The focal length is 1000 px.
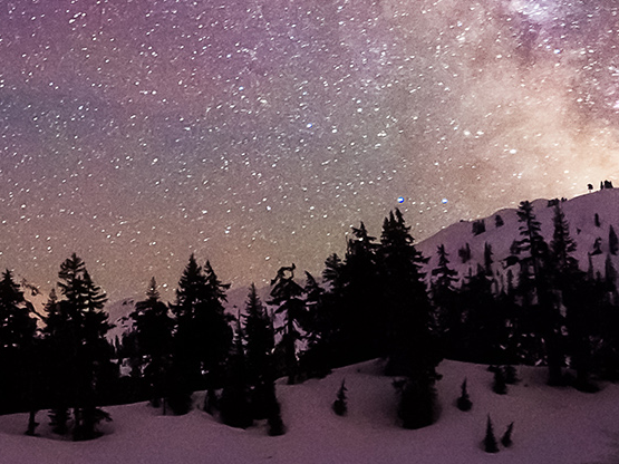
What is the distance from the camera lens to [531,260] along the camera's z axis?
246ft

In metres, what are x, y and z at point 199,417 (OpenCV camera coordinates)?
(-6.46, 10.76, 57.30)

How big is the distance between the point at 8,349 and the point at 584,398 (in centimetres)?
3528

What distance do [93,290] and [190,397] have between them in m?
10.0

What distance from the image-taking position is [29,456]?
48.6 m

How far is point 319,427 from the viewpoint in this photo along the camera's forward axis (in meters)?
55.9

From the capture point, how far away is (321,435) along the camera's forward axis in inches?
2152

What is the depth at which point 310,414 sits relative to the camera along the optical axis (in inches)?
2277

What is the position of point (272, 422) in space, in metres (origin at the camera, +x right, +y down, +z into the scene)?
(-2.17, 10.52, 55.41)

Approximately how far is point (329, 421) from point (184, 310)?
1569 centimetres

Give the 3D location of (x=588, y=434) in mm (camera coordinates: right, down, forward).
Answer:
(14281, 10683, 55703)

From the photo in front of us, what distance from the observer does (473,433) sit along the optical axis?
55.4 meters

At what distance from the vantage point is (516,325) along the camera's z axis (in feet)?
241

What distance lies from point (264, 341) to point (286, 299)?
8039mm

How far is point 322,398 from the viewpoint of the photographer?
6049cm

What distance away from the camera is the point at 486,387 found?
62267mm
